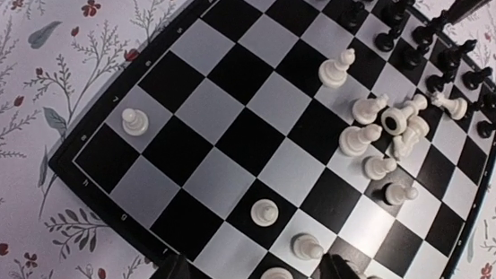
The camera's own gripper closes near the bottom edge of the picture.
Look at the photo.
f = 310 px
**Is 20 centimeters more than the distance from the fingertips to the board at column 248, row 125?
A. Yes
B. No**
A. Yes

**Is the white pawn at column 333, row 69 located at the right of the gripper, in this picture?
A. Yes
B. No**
A. Yes

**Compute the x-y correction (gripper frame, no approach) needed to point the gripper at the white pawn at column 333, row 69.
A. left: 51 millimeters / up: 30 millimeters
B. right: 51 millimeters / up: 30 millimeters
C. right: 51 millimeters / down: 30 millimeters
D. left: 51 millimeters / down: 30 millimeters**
B. right: 51 millimeters / up: 30 millimeters

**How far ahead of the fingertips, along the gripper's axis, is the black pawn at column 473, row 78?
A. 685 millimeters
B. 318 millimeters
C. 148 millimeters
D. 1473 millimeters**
C. 148 millimeters

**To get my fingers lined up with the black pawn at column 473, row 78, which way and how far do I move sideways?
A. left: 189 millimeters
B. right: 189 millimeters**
B. right: 189 millimeters

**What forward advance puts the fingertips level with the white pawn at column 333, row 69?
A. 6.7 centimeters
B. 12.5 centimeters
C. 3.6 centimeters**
B. 12.5 centimeters

